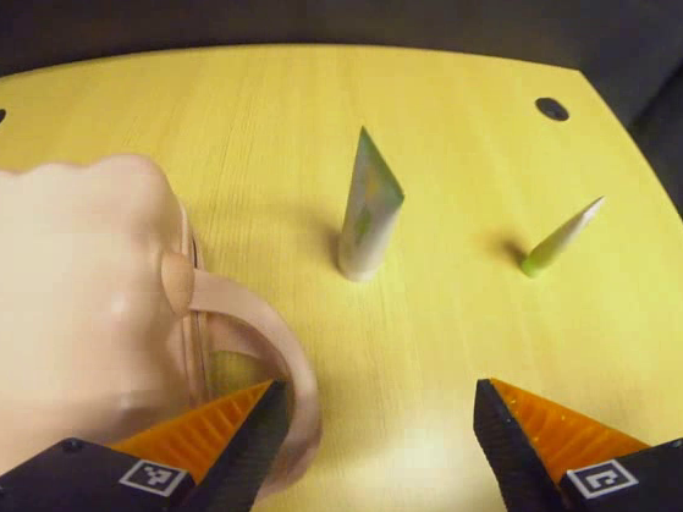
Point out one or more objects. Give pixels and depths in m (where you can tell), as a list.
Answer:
- wooden table [446,131]: 0.410 m
- smaller green-tipped tube [560,238]: 0.284 m
- pale tube [367,210]: 0.241 m
- pale pink suitcase [31,290]

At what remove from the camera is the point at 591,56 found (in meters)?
0.452

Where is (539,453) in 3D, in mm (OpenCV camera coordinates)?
(52, 65, 86)

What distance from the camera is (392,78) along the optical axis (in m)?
0.439

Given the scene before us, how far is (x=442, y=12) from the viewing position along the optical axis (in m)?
0.397

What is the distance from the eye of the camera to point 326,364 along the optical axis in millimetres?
294

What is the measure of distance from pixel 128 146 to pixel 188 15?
0.666 feet

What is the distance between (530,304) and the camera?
0.327 metres

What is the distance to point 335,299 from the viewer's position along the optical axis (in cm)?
31.9

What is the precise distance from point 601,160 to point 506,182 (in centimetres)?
18.7

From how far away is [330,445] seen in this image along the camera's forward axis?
26.5cm

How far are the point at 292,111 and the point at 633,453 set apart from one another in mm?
438

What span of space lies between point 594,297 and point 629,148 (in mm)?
305

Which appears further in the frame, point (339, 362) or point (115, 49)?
point (115, 49)

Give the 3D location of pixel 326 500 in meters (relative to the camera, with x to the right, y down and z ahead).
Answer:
(-0.017, 0.212, 0.243)

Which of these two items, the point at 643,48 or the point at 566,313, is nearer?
the point at 566,313

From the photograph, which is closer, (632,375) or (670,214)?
(632,375)

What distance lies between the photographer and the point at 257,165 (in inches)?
14.69
